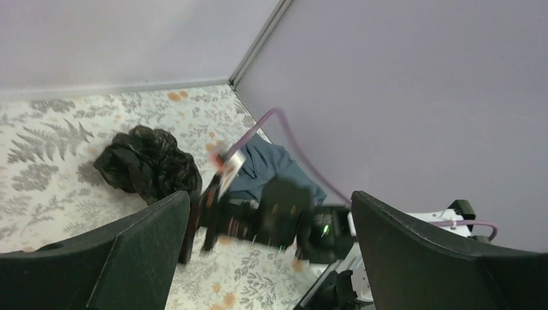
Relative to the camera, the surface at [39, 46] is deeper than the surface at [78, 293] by 18.4 in.
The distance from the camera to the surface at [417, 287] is 3.2 in.
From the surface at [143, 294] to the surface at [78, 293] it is 1.4 in.
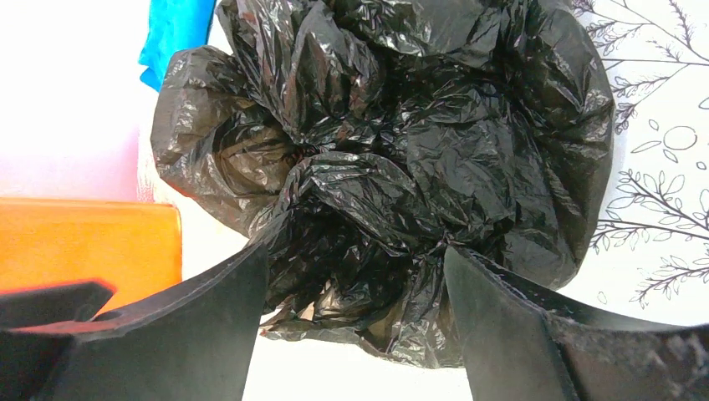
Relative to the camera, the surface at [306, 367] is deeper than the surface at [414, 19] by 6.0 in.
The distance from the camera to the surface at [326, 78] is 5.7 in.
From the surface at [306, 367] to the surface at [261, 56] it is 9.3 in.
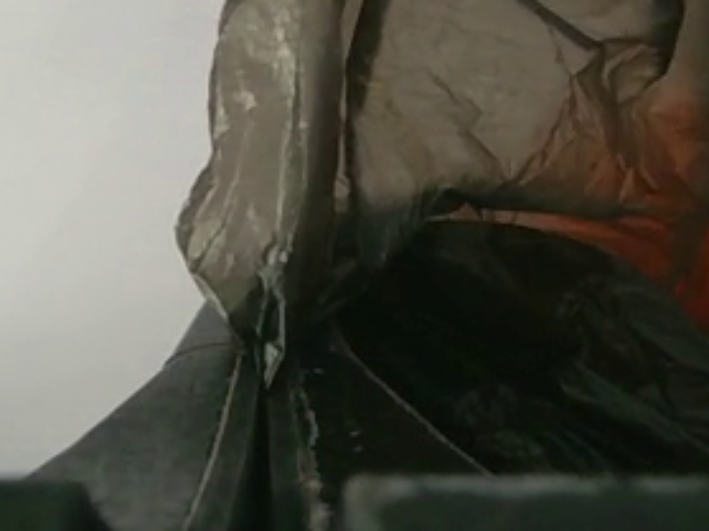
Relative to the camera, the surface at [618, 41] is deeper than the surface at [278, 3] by 1.5 in.
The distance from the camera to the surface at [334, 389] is 3.9 in.
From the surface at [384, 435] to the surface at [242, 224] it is 1.5 in.
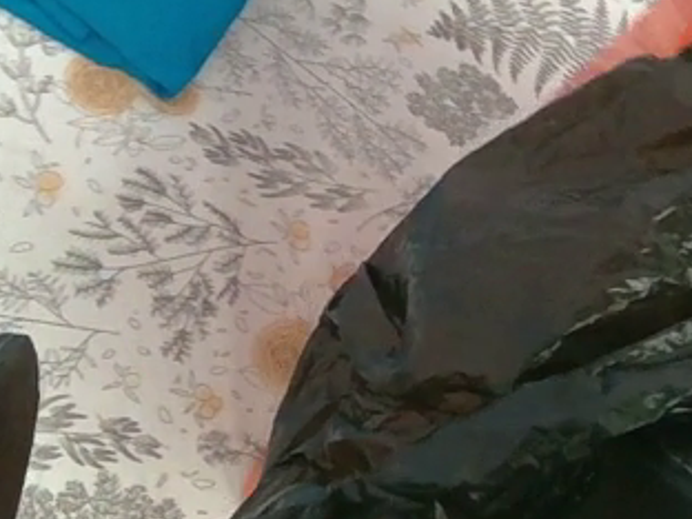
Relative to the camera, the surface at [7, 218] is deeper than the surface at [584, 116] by 13.2 in.
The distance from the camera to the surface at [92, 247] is 19.3 in.
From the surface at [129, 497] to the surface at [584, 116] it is 14.8 in.
